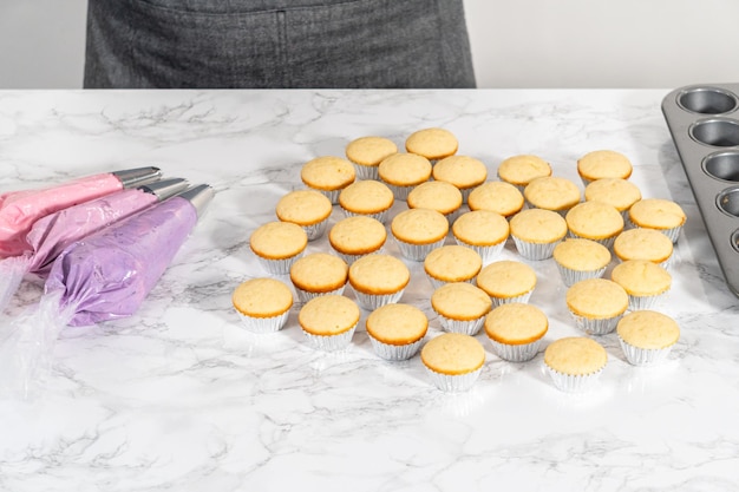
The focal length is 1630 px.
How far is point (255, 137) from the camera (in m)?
1.54
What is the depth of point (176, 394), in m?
1.22
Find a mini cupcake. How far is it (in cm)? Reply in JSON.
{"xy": [453, 361], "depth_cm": 121.2}
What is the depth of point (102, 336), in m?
1.29
